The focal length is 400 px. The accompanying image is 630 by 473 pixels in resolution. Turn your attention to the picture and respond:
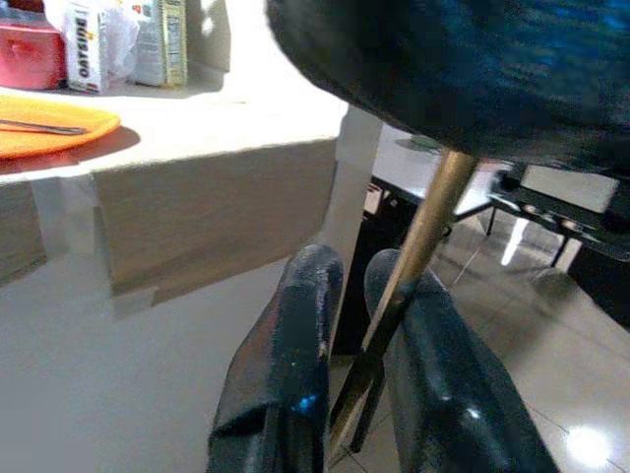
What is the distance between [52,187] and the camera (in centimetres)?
32.8

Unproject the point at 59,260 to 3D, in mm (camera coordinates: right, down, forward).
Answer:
(-242, 20, 367)

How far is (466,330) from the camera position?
65 mm

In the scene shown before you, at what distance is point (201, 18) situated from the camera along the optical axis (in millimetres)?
730

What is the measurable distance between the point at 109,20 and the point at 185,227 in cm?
37.4

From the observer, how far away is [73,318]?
41.0 cm

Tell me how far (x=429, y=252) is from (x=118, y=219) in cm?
37.8

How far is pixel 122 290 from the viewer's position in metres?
0.434

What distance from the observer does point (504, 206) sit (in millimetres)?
111

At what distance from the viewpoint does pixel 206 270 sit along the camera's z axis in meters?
0.506

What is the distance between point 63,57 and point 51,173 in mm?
344

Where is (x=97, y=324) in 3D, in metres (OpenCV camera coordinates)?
(-0.245, 0.095, 0.437)

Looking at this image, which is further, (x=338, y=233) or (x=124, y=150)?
(x=338, y=233)

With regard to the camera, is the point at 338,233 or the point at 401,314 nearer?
the point at 401,314

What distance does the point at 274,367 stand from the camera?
0.191 ft

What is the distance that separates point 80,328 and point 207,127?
0.904 ft

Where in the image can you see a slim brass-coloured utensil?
[413, 256]
